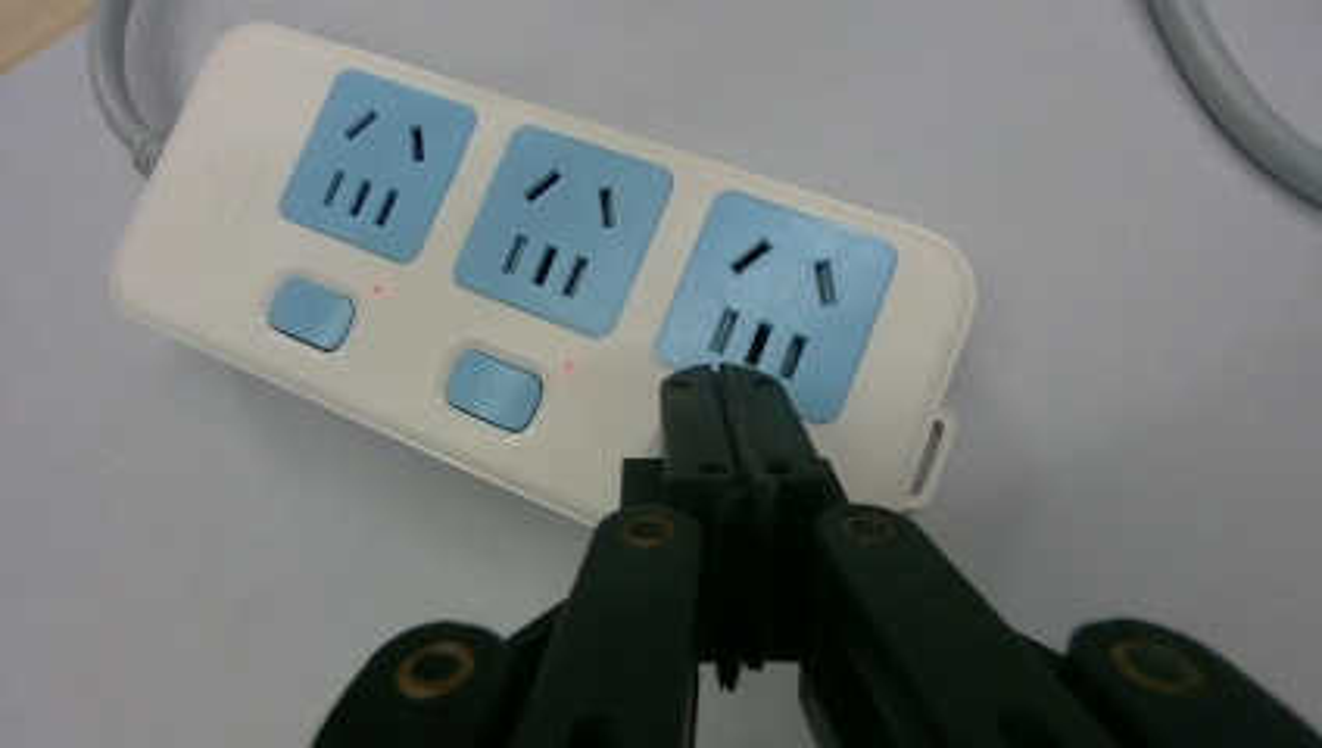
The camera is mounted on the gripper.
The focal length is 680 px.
estimated width of the blue rocker switch	0.5 in
distance from camera to the blue rocker switch	5.3 in
